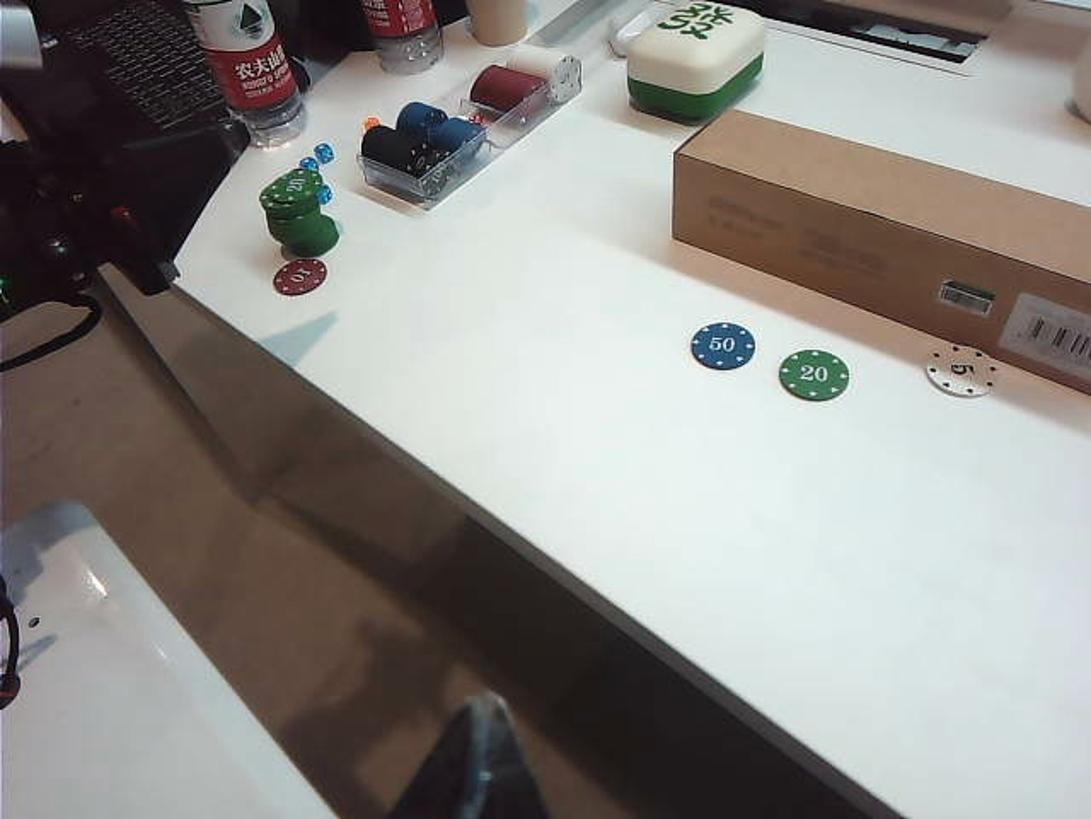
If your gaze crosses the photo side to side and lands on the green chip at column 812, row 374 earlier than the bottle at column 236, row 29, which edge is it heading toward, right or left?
left
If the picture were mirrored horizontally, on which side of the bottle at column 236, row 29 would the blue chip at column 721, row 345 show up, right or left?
left
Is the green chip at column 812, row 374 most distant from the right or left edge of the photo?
left
